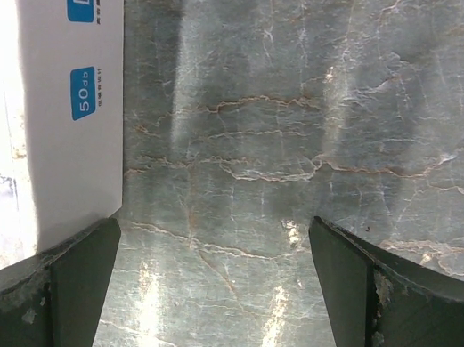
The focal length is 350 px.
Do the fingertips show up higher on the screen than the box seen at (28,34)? no
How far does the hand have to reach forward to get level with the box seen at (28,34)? 0.6 cm
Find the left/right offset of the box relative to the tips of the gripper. left 4.8 cm
